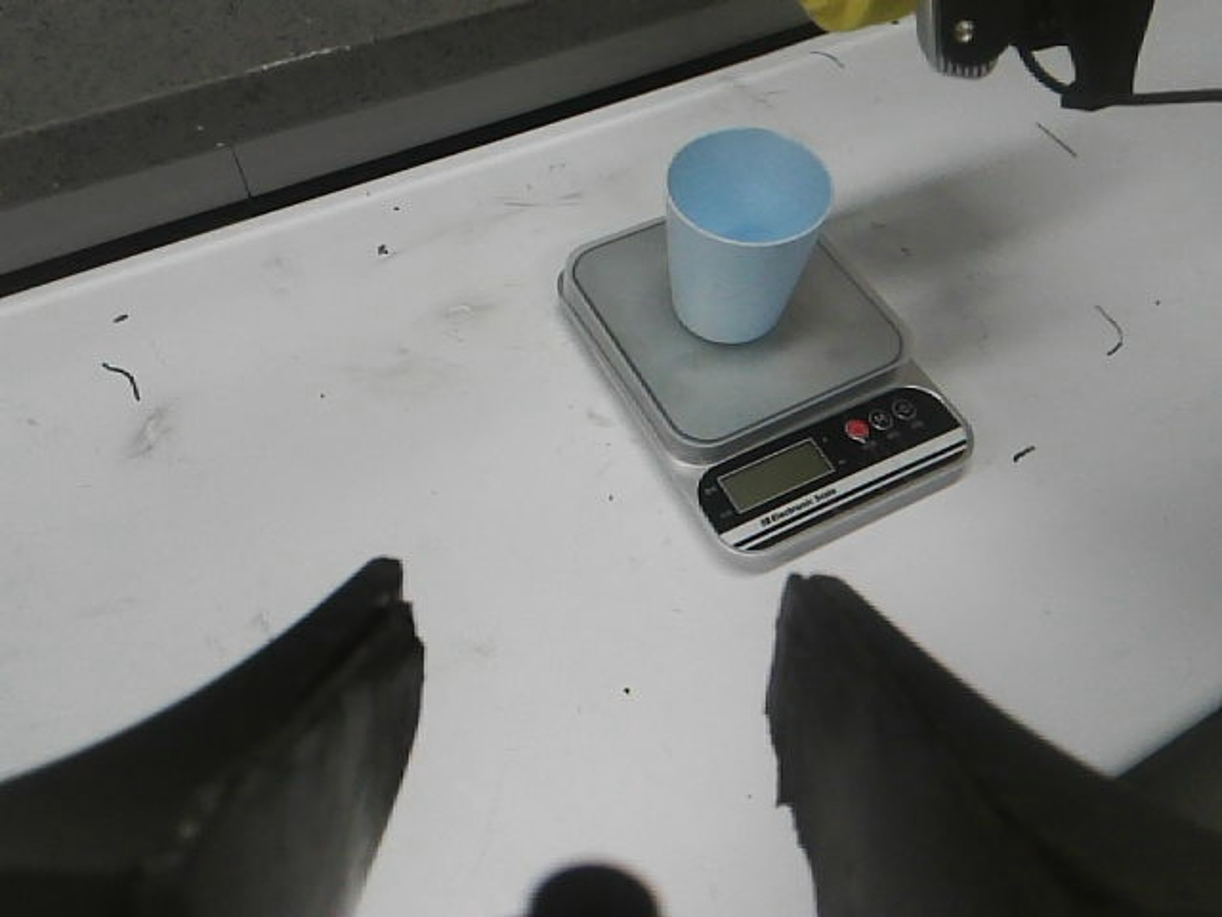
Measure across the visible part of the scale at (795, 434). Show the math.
True span ≈ 14.3 cm
Edges: (650, 436), (875, 296)
Span in the image = sqrt((875 - 650)^2 + (436 - 296)^2) = 265 px
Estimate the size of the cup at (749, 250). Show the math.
True span ≈ 9.9 cm
Edges: (749, 128), (749, 341)
Span in the image = 341 - 128 = 213 px
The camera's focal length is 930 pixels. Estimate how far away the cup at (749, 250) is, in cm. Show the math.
Depth = focal length * true span / span in the image = 930 * 9.9 / 213 = 43.2 cm
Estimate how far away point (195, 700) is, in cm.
8.0
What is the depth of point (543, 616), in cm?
42.3
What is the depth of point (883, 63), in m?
0.674
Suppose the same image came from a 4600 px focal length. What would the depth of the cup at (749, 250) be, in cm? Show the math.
Depth = focal length * true span / span in the image = 4600 * 9.9 / 213 = 213.8 cm
